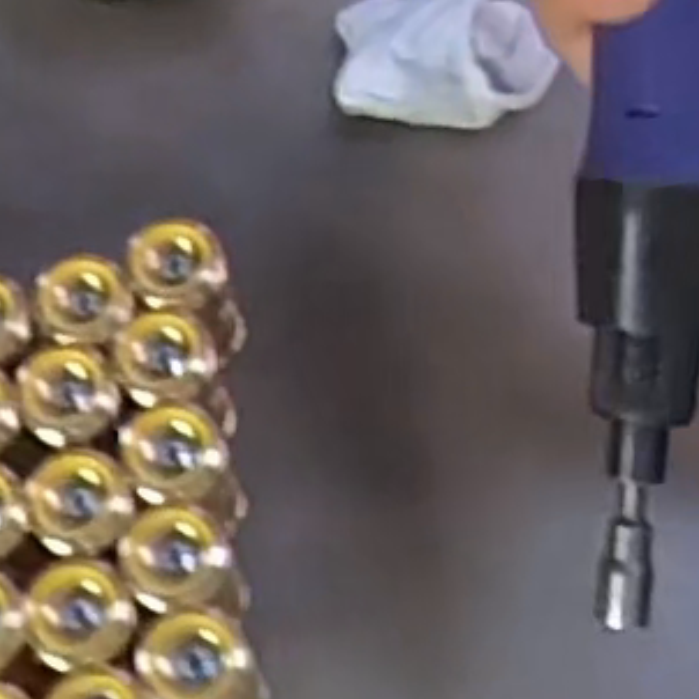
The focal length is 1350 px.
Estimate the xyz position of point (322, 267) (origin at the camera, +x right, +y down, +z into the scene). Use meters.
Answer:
(-0.010, -0.031, 0.501)

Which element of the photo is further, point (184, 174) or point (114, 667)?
point (184, 174)

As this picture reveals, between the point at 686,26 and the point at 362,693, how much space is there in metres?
0.23

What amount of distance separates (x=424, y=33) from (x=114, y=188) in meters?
0.13

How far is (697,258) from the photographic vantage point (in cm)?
30.2

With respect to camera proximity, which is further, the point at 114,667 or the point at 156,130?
the point at 156,130

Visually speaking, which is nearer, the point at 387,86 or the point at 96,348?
the point at 96,348

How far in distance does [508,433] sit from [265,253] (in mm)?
112

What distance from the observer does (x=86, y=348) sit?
0.42 meters

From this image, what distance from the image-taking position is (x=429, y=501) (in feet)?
1.50

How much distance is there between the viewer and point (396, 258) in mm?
502

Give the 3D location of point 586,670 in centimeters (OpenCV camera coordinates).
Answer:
(7.3, 9.9, 43.1)

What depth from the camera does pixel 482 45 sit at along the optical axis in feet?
1.61

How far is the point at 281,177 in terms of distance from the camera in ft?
1.67

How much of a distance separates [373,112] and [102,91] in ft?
0.34

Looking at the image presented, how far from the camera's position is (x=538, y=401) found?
0.48 metres

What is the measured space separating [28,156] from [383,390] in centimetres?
16.4

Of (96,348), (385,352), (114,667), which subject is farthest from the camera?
(385,352)

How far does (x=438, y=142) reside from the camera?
50.7 cm

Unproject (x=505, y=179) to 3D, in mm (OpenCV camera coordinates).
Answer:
(58, -63, 505)

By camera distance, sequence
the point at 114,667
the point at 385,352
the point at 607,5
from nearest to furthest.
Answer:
the point at 607,5 < the point at 114,667 < the point at 385,352

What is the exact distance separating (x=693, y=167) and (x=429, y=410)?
196 mm

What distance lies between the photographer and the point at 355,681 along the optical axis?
429 millimetres
